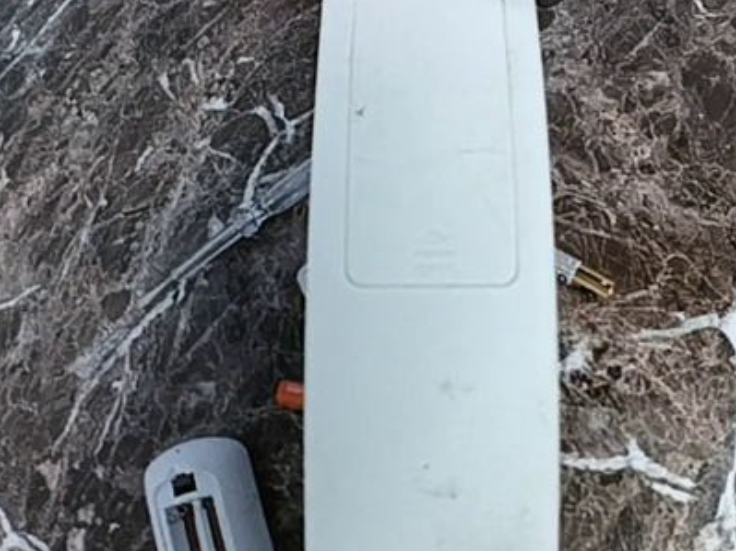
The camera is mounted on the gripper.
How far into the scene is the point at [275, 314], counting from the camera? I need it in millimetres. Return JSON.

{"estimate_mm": 261}

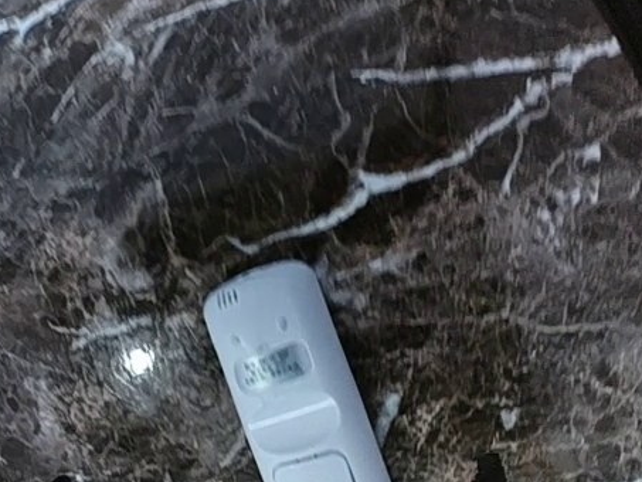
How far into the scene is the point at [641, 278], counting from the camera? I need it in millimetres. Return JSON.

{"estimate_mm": 160}

